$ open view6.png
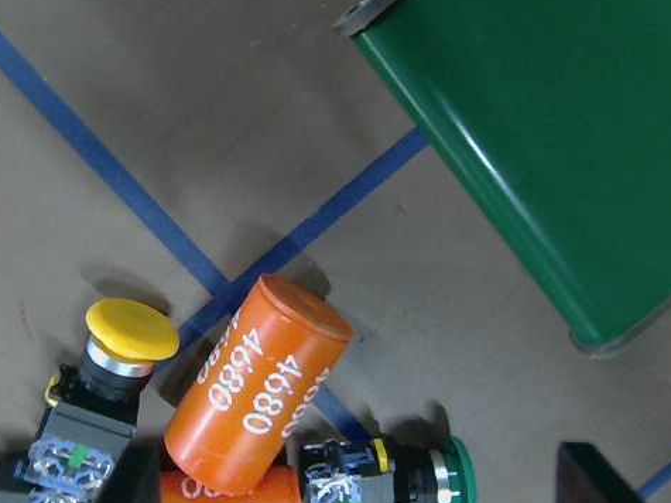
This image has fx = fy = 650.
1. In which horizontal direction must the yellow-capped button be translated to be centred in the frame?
right
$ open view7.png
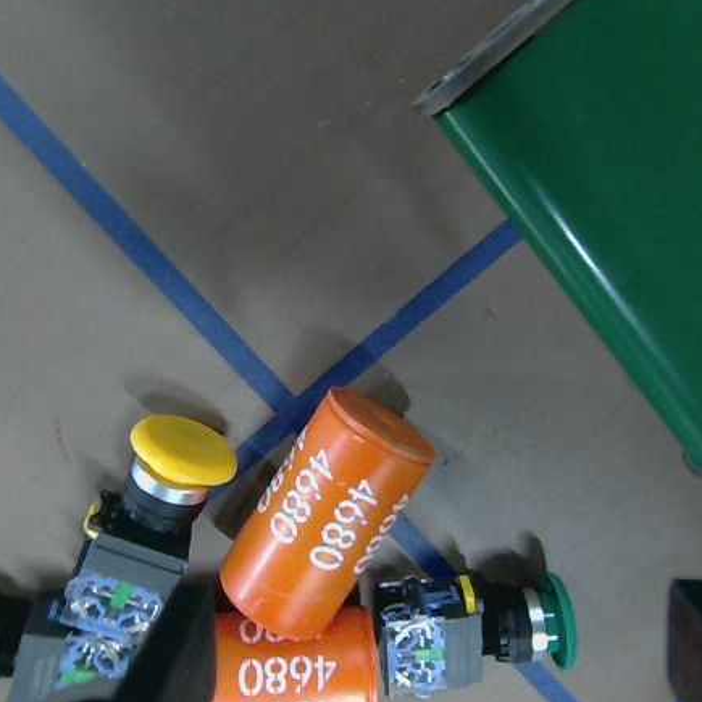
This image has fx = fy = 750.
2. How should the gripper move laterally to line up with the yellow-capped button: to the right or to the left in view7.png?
left
